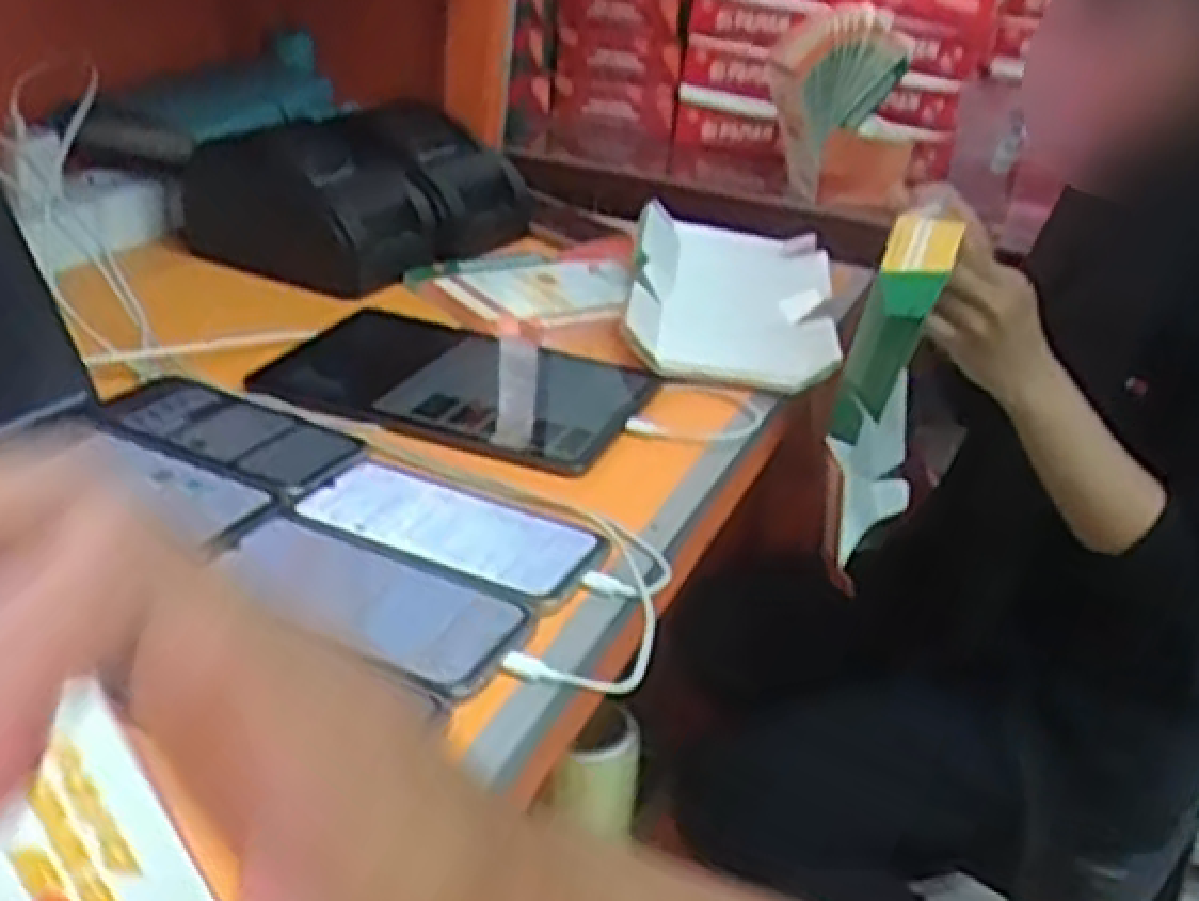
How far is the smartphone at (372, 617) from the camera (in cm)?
62.4
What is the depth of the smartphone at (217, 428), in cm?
77.4
